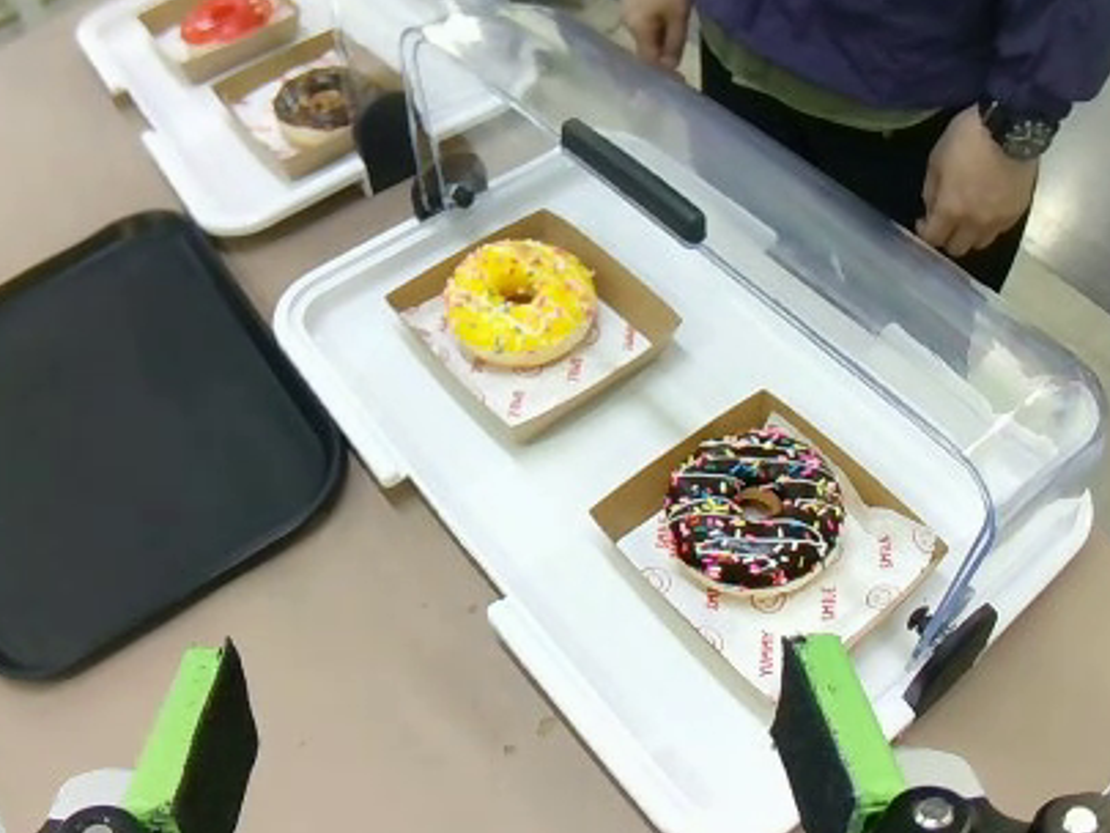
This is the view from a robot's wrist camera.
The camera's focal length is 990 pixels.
need width of the crumb-topped donut @ (524, 302)
A rough figure will do. Probably around 9 cm.
The small brown cardboard tray @ (524, 398) or the chocolate donut @ (755, 500): which one is farther away from the camera? The small brown cardboard tray is further away.
Can I get the width of the chocolate donut @ (755, 500)? A rough figure will do. Around 9 cm, I'd say.
What's the z-distance of the crumb-topped donut @ (524, 302) from the camera? A rough figure will do. Its depth is about 61 cm.
the depth at the black tray @ (121, 439)? A rough figure will do. Approximately 60 cm.
